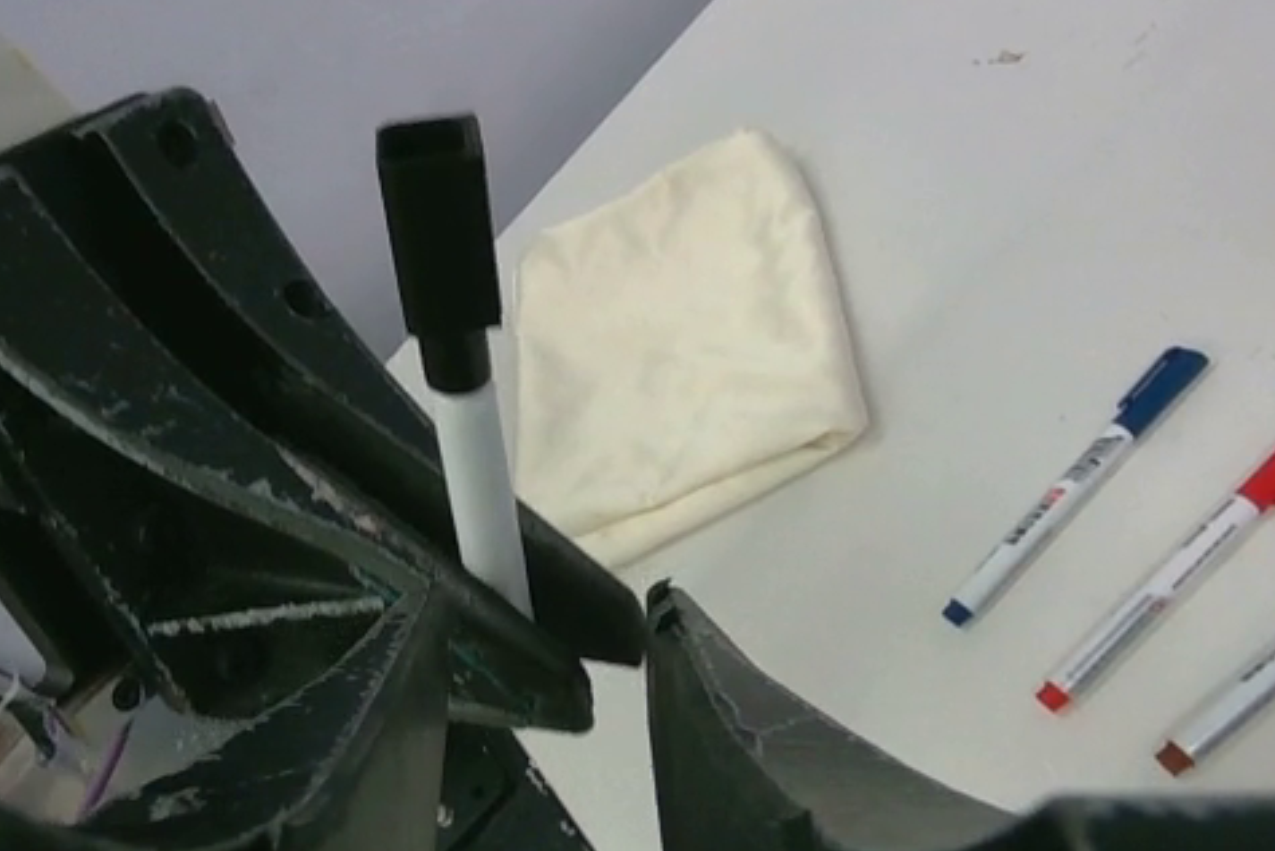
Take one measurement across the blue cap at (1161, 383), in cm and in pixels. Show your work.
True span ≈ 4.0 cm
Edge pixels: (1119, 426), (1193, 352)
Span in the image = √((1193 − 1119)² + (426 − 352)²) = 105 px
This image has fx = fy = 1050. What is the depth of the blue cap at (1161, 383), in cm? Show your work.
Distance from the camera = focal length × true span / span in the image = 1050 × 4.0 / 105 = 40.0 cm
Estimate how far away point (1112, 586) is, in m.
0.380
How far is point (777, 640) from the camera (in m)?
0.452
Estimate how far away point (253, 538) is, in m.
0.168
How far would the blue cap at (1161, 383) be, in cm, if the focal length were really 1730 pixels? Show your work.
Distance from the camera = focal length × true span / span in the image = 1730 × 4.0 / 105 = 65.9 cm
